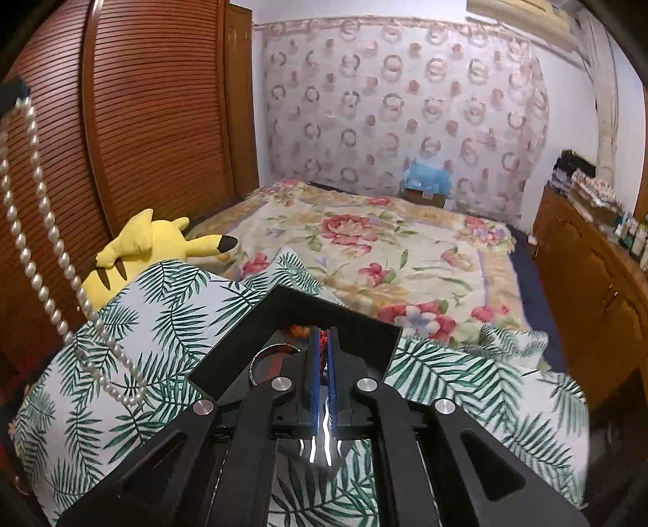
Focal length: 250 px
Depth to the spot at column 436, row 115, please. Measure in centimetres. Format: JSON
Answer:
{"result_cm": 141.3}
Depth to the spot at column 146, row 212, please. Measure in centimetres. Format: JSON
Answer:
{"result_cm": 58.6}
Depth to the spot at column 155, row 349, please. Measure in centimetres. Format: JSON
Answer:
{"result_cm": 23.9}
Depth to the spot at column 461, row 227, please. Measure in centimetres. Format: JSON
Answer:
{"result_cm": 105.6}
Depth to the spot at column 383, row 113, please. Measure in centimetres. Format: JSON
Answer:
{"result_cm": 155.2}
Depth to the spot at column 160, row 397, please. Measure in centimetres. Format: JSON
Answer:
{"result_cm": 19.2}
